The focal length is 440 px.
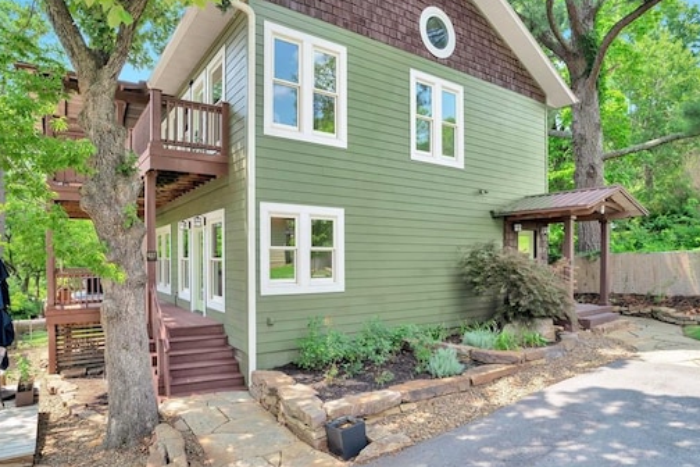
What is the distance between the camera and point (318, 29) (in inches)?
312

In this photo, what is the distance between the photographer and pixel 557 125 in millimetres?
21996

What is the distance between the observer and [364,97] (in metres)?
8.52

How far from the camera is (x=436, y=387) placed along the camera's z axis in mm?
6120

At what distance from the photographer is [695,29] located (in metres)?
28.7

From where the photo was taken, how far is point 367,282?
844cm

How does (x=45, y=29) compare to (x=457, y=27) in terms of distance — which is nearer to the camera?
(x=457, y=27)

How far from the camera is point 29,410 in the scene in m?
6.32

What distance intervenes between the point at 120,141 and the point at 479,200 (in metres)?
8.02

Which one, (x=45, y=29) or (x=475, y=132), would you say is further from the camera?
(x=45, y=29)

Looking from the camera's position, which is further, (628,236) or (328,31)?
(628,236)

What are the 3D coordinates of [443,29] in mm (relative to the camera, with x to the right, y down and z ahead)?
(2169, -4705, 10075)

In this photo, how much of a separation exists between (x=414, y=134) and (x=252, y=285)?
15.6 ft

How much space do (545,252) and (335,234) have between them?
282 inches

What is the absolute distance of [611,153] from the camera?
16.0 m

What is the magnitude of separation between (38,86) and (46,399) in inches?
206

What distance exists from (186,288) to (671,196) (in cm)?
2139

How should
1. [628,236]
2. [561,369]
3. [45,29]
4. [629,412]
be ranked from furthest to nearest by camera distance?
[628,236] → [45,29] → [561,369] → [629,412]

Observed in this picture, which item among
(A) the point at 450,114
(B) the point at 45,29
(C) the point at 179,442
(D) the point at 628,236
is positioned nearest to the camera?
(C) the point at 179,442

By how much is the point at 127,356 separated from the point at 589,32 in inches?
668

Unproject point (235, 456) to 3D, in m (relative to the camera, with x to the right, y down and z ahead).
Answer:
(-1.21, 2.36, 4.67)

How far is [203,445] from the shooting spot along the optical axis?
4928 millimetres

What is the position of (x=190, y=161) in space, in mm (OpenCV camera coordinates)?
(-2762, -1244, 7640)
